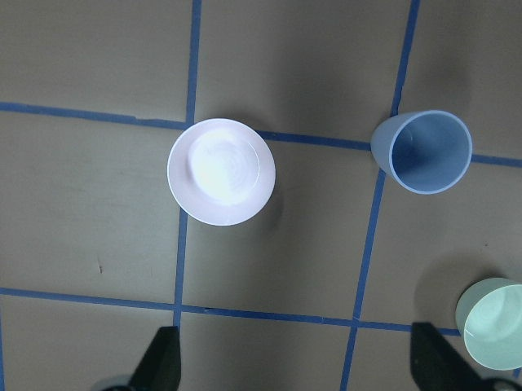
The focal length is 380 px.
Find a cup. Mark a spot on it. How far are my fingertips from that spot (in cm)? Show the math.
Where the fingertips would meet: at (292, 332), depth ~ 16.0 cm
Cup: at (422, 148), depth ~ 43.4 cm
Ahead = object depth - fingertip depth = 43.4 - 16.0 = 27.4 cm
Right of the fingertips ~ 17.0 cm
Down from the fingertips ~ -11.2 cm
Distance = sqrt(ahead**2 + right**2 + down**2) = sqrt(27.4**2 + 17.0**2 + (-11.2)**2) = 34.1 cm
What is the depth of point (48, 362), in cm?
52.3
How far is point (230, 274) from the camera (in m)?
0.495
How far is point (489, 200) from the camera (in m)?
0.475
